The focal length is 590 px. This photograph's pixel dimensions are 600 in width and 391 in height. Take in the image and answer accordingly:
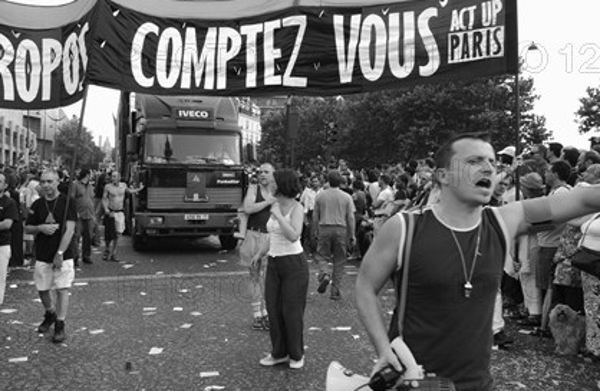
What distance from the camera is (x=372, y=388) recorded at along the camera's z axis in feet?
7.88

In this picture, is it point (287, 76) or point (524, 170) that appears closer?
point (287, 76)

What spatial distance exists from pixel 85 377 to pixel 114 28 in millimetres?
3191

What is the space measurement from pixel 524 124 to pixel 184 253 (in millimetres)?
35035

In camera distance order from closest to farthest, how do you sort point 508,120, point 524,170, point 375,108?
1. point 524,170
2. point 508,120
3. point 375,108

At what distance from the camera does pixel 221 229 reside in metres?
13.7

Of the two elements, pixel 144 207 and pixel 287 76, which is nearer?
pixel 287 76

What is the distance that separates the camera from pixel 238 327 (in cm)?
717

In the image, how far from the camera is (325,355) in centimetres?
609

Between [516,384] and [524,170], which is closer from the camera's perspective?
[516,384]

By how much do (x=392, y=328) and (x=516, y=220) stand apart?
0.74 m

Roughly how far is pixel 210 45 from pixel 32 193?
9225 millimetres

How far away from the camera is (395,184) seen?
12103 mm

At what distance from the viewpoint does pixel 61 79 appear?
5397mm

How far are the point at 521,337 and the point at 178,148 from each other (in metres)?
8.95

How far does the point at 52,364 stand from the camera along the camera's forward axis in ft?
18.1

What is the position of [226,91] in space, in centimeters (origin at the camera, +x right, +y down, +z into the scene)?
(-69, -97, 548)

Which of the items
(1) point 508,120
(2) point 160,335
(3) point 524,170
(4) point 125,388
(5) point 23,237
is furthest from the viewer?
(1) point 508,120

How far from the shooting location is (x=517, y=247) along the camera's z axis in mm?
7842

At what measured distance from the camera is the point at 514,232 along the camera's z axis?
2.74m

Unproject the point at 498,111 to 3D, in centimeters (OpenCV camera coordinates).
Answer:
(1366, -579, 4184)

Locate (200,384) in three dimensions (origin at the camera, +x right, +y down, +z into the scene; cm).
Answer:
(-88, 166, 510)

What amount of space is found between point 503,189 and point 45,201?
5919 mm
